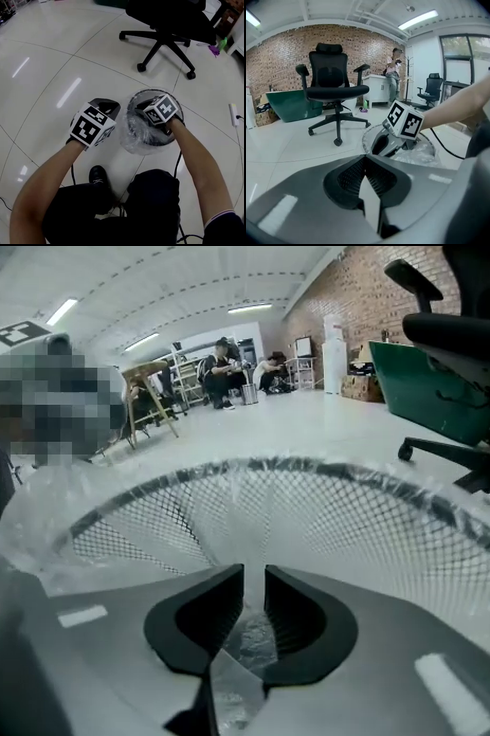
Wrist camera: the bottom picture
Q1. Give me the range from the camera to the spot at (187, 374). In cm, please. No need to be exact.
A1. Around 415 cm

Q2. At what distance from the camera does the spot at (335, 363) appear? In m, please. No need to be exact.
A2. Around 1.80 m

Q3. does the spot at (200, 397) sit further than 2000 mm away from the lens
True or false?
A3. True

